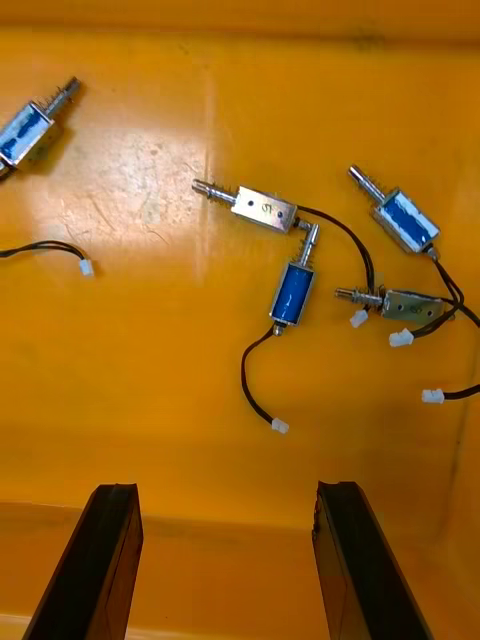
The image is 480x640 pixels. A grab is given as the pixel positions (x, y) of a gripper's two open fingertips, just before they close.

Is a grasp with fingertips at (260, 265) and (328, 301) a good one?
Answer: Yes

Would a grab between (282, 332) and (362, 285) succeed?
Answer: No

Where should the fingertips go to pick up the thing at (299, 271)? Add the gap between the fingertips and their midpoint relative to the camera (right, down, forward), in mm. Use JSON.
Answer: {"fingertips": [[257, 248], [320, 199]], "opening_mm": 40, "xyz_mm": [30, -44, 200]}

